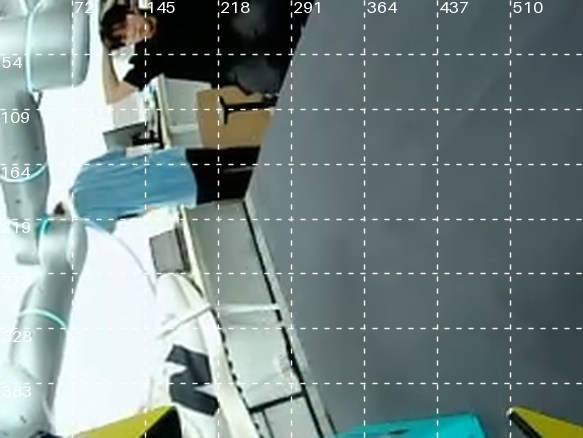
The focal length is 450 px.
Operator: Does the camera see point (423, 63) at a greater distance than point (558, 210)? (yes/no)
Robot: Yes.
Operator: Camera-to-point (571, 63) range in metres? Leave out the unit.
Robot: 0.309
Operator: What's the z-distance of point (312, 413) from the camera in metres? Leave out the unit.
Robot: 3.259
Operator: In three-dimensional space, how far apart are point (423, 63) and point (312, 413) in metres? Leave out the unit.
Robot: 3.240
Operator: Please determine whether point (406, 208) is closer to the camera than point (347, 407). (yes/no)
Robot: Yes.
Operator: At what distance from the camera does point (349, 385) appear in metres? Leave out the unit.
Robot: 0.861
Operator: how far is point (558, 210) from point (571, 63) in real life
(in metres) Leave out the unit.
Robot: 0.132
